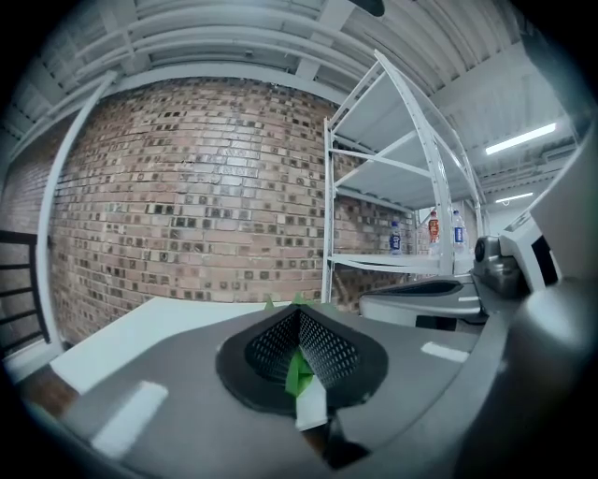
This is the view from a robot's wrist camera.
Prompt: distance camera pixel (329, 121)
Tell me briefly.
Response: The distance between the lens and pixel (329, 121) is 851 millimeters.

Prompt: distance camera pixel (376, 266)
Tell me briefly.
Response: The distance between the lens and pixel (376, 266) is 445 millimeters.

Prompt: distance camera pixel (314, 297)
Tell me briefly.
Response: The distance between the lens and pixel (314, 297) is 785 millimeters.

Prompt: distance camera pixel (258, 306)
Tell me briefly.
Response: The distance between the lens and pixel (258, 306) is 658 millimeters.

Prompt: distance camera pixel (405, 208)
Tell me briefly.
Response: The distance between the lens and pixel (405, 208) is 1045 millimeters.

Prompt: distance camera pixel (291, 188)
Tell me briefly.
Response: The distance between the lens and pixel (291, 188) is 780 millimeters.

